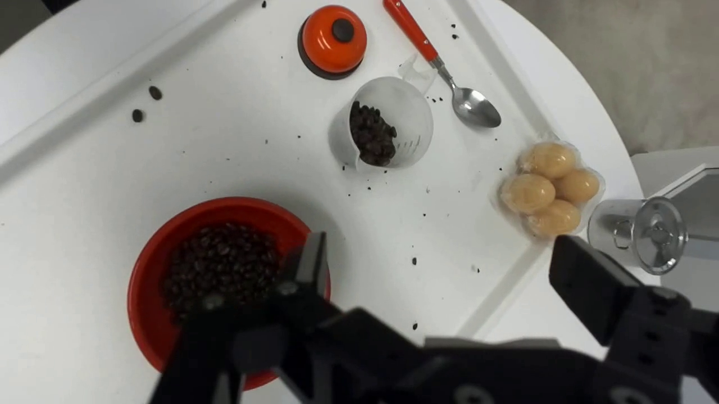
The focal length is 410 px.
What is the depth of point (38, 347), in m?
0.34
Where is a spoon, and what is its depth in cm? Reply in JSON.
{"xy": [426, 48], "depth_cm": 46.2}
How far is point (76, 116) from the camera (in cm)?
34.4
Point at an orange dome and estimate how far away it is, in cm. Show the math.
Position in the image: (328, 51)
Edges: (302, 39), (367, 39)
Span in the image = 367 - 302 = 65 px
Physical span ≈ 6.3 cm
Depth = focal length · physical span / span in the image = 410 · 6.3 / 65 = 39.7 cm
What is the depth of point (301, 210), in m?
0.41
